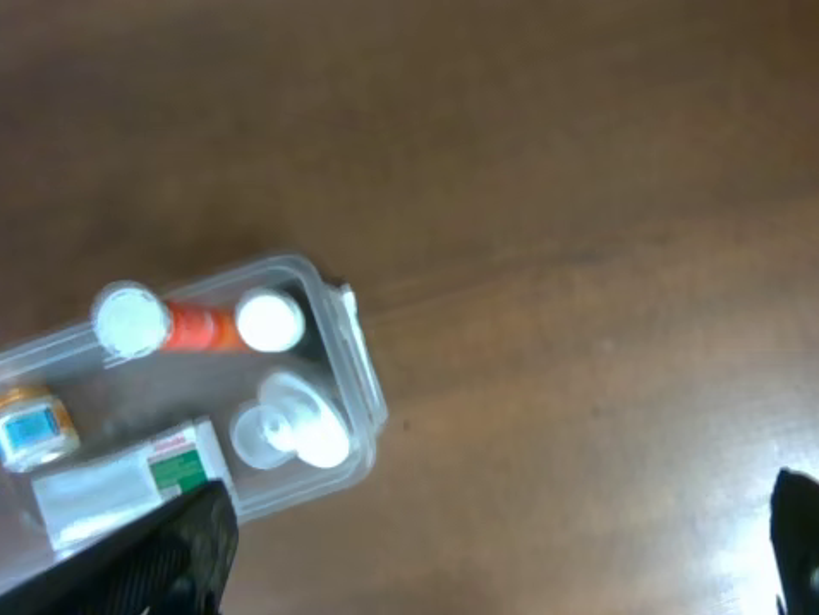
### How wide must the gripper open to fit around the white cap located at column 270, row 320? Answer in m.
0.035 m

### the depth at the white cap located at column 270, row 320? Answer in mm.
290 mm

